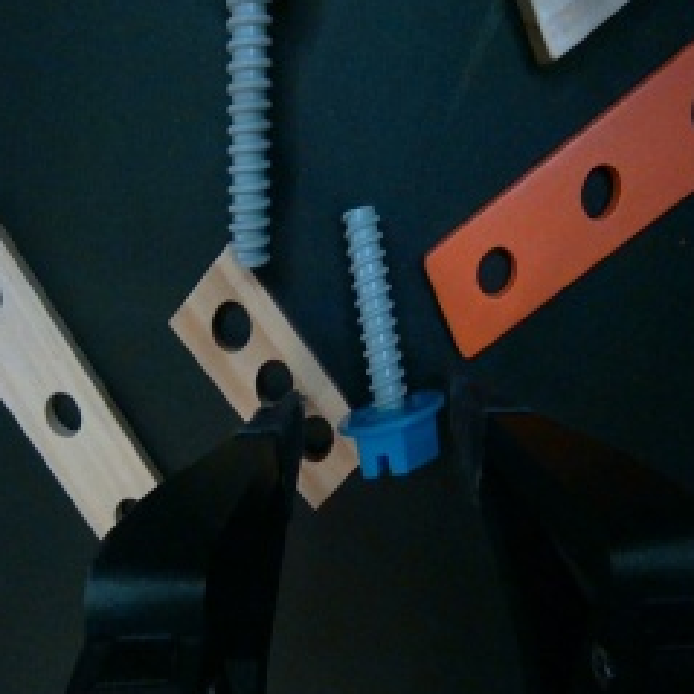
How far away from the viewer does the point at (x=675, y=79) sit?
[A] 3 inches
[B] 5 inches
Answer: B
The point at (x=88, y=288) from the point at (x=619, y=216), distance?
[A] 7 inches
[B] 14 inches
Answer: A
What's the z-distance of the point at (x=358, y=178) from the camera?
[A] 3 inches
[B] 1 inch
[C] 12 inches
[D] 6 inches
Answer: D
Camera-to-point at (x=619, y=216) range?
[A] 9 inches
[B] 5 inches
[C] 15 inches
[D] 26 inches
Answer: B
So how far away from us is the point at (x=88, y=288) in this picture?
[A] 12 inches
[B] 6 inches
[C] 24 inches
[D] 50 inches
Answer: B
